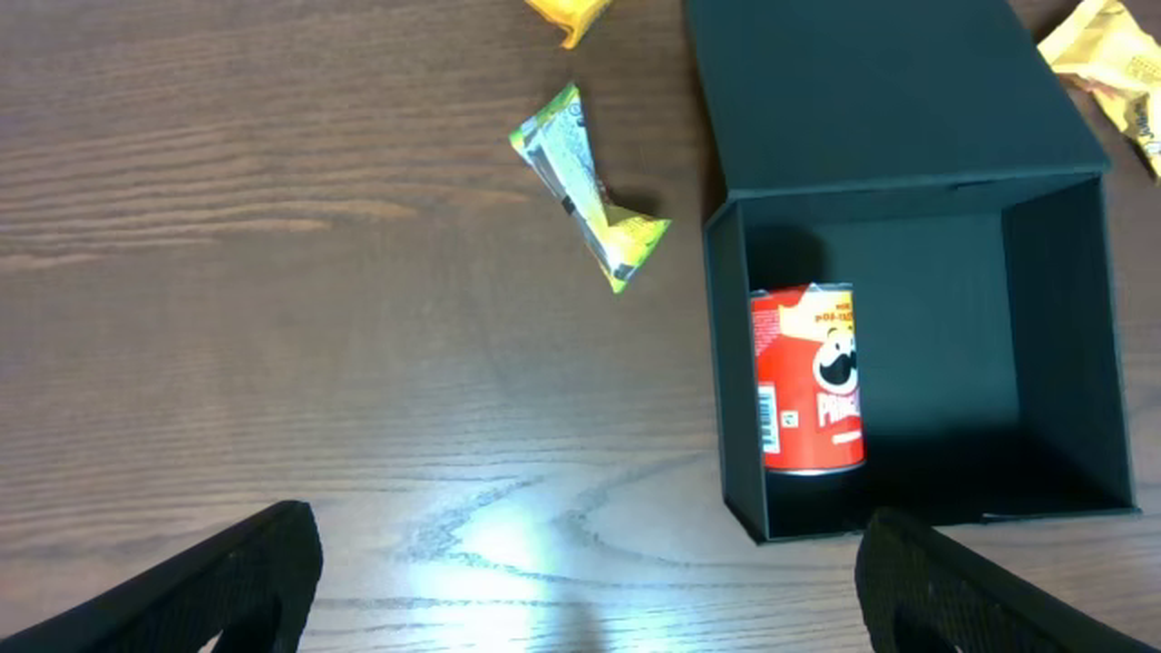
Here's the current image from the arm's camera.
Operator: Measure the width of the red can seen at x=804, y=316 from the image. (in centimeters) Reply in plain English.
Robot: My estimate is 5.3 cm.
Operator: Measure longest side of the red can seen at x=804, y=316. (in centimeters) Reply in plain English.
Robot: It's 10.0 cm long.
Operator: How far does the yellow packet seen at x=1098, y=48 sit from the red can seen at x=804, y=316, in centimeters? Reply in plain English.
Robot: Straight line: 25.9 cm.
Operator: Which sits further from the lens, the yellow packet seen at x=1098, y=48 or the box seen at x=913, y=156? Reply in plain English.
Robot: The yellow packet is further away.
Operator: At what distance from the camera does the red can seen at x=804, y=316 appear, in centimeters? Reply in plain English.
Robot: The red can seen at x=804, y=316 sits about 31.7 cm away.
